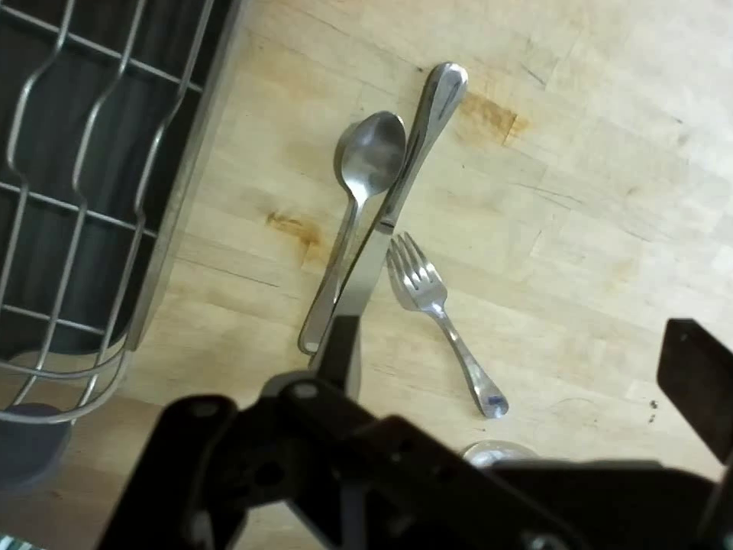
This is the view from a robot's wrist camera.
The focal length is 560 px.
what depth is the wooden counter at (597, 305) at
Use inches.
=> Somewhere near 18.4 inches.
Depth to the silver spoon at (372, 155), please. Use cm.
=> 37.9 centimetres.
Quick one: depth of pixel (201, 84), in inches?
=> I'd say 12.5 inches.
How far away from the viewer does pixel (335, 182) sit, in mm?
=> 399 millimetres or so.
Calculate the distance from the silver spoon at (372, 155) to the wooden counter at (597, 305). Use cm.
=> That's roughly 23.7 centimetres.
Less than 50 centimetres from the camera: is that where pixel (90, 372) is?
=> Yes.
